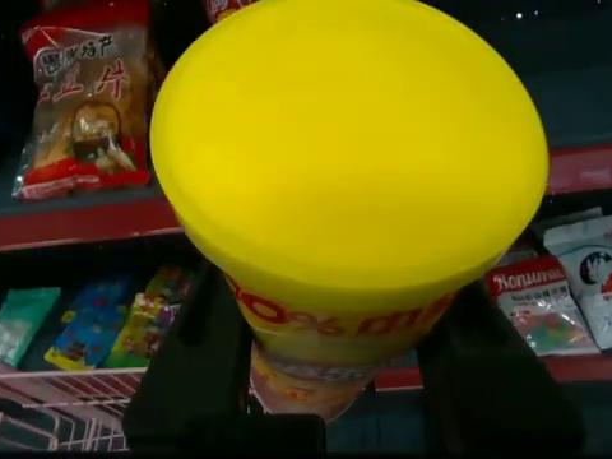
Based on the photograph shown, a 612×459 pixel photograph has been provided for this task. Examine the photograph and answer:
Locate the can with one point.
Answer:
(349,179)

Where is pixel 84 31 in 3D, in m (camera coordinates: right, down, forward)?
(-0.279, -0.250, 0.515)

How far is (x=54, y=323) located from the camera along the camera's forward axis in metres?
0.872

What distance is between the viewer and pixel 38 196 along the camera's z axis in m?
0.486

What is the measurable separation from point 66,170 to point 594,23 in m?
0.692

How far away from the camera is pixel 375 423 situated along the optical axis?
3.209 ft

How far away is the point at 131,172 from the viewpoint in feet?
1.517

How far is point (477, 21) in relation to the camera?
0.587 metres

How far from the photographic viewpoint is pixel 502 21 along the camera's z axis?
586mm

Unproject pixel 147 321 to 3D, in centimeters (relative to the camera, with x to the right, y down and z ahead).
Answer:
(-31.6, 18.5, 81.2)

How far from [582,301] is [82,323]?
0.930 meters

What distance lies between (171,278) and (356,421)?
0.556 m

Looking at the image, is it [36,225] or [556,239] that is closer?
[36,225]

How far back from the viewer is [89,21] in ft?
1.703

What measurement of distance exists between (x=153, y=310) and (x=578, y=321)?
2.523 ft

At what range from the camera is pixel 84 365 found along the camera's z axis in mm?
750

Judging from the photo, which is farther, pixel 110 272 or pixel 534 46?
pixel 110 272

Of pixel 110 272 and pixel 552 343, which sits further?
pixel 110 272
